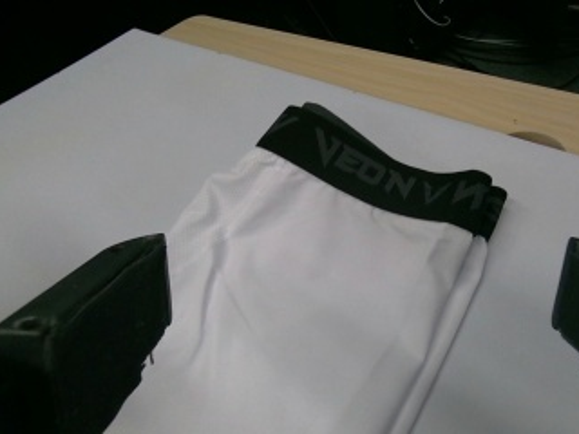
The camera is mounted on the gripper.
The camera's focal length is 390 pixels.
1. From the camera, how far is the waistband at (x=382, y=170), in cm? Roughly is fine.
24 cm.
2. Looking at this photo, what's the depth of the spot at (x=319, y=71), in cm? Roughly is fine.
43 cm.
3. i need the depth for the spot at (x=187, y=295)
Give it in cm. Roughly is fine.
24 cm.
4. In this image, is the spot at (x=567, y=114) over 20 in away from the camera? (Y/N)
N.
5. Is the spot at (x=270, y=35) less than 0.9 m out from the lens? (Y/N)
Y.
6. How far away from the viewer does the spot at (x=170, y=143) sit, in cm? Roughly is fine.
36 cm.
